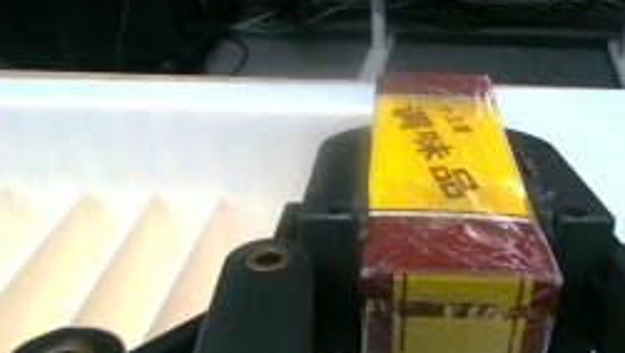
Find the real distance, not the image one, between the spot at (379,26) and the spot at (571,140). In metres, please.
Roughly 1.45 m.

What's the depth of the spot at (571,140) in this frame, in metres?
About 0.28 m.

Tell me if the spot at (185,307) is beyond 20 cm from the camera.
no

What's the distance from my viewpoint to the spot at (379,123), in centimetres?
Roughly 8 cm.

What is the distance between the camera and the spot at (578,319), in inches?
Close to 3 in.

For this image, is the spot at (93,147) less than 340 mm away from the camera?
yes

